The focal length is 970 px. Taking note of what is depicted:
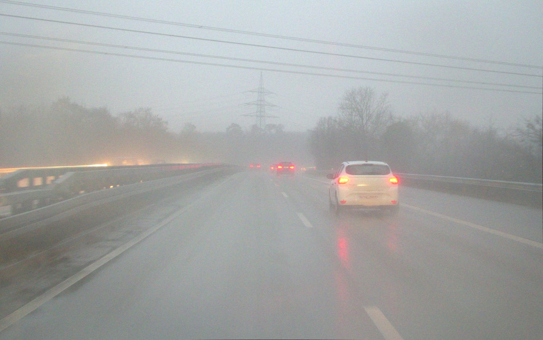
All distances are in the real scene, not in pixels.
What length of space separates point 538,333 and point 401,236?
661 inches

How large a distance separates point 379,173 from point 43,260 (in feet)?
42.5

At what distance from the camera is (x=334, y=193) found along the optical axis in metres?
25.3

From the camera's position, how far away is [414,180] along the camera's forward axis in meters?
25.1

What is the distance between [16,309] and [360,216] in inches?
633

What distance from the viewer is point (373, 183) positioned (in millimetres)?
25086

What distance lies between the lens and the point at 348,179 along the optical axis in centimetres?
2543

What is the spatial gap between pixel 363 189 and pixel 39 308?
16.1 meters

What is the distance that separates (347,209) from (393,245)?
1494 millimetres

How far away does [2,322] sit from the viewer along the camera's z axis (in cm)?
915

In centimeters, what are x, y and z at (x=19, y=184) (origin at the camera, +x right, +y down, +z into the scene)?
(-483, 33, 1868)

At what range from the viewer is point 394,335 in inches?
339

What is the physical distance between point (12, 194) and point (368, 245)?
9.97m

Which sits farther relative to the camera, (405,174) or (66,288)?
(405,174)

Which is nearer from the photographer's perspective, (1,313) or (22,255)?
(1,313)

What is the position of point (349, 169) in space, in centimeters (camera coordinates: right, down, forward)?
(210, 9, 2534)

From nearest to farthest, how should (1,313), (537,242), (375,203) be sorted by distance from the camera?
(1,313)
(537,242)
(375,203)

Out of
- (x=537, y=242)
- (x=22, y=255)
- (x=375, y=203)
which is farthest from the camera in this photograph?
(x=375, y=203)

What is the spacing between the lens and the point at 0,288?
11182mm

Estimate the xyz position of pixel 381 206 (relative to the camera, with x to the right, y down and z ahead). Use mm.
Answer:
(2904, 1018, 25120)

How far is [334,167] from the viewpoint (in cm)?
2518

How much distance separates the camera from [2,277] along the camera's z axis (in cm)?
1180
